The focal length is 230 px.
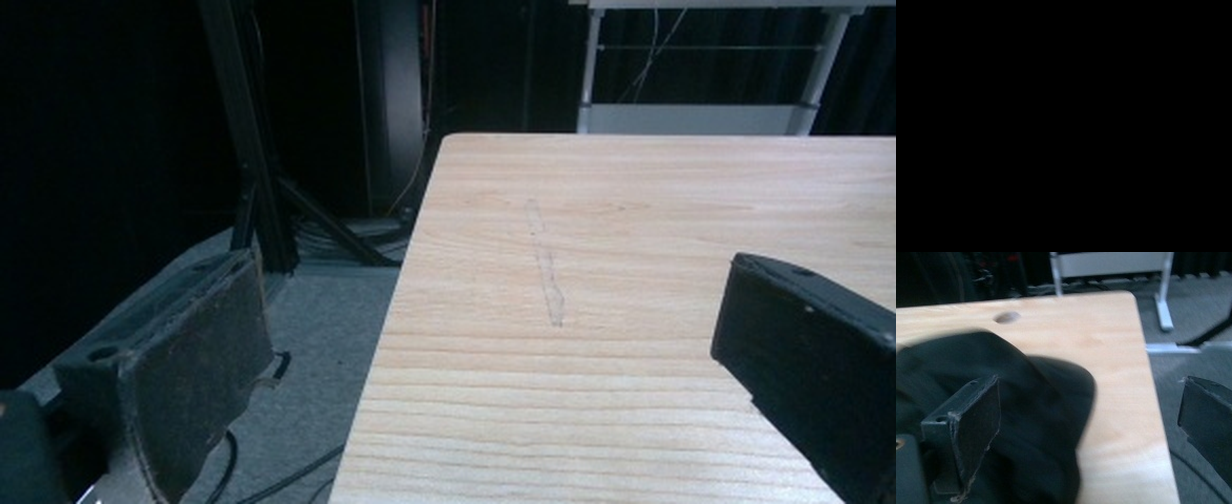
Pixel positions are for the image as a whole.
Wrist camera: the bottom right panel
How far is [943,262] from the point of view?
1.465m

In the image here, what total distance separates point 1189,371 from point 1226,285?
3.765ft

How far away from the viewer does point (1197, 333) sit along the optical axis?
132.7 centimetres

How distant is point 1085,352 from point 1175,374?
0.928m

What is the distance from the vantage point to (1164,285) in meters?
1.553

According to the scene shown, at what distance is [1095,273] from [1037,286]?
78.0cm

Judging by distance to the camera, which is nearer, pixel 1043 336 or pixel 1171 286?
pixel 1043 336

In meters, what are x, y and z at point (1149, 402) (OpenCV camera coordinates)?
(0.093, 0.027, 0.247)

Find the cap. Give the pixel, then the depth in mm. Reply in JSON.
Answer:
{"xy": [1048, 394], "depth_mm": 239}

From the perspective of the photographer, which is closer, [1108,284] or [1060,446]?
[1060,446]

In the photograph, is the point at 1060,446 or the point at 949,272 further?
the point at 949,272

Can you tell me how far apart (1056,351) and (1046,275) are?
2048 millimetres

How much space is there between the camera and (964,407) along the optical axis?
0.069 metres

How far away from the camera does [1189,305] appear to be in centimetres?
158.0

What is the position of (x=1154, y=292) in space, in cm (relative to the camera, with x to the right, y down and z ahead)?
(72.7, -68.5, 181.0)

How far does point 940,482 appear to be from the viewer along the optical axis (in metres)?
0.067

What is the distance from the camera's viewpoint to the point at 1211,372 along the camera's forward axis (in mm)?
1080

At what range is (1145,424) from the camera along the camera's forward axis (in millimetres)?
227
